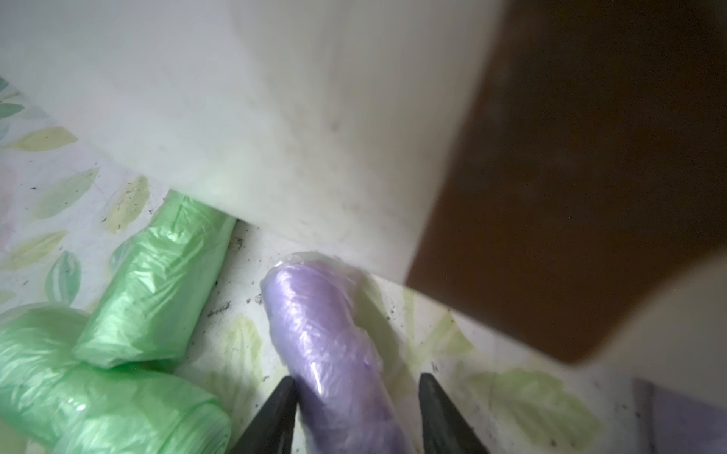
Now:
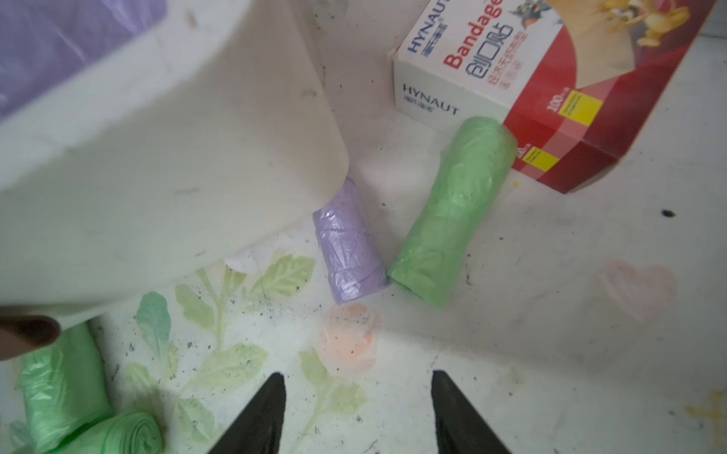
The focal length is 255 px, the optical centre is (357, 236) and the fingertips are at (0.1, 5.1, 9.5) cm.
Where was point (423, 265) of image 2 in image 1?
out of view
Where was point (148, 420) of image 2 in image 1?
[228, 438]
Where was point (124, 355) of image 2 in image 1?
[245, 298]
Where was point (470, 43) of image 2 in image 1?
out of view
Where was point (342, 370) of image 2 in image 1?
out of view
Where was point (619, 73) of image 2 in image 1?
out of view
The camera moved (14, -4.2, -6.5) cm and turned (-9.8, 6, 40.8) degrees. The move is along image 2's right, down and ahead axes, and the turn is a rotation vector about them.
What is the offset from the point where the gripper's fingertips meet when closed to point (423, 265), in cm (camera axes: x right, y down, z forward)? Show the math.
Match in image 1: out of view, so can't triangulate
Depth by eye ≈ 14.2 cm
Right of the camera = (x - centre x) × depth / focal length = (423 - 357) × 14.2 / 255 = 3.7 cm
Down from the camera = (y - centre y) × depth / focal length = (265 - 236) × 14.2 / 255 = 1.6 cm
Offset = (right, down, depth) - fingertips = (3.7, 1.6, 14.2) - (0.1, 5.1, 9.5) = (3.6, -3.5, 4.7) cm
Would closing now pinch that exact spot? no
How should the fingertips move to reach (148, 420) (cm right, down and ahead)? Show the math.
Match in image 1: (228, 438)
Lens distortion: small
Corrected for the turn = (228, 438) rotated by (9.8, -6, -40.8) degrees = (351, 420)
Disparity in x = 351 - 148 = 203 px
Pixels from centre = 351 - 357 = -6 px
Depth = (focal length × move right - pixels from centre × move ahead) / disparity = (255 × 14 - (-6) × (-6.5)) / 203 = (3570 - 39) / 203 = 3531 / 203 = 17.4 cm
Right of the camera ≈ -14.4 cm
Down from the camera ≈ 11.8 cm
Offset = (right, down, depth) - fingertips = (-14.4, 11.8, 17.4) - (0.1, 5.1, 9.5) = (-14.5, 6.7, 7.9) cm
Would closing now pinch that exact spot? no
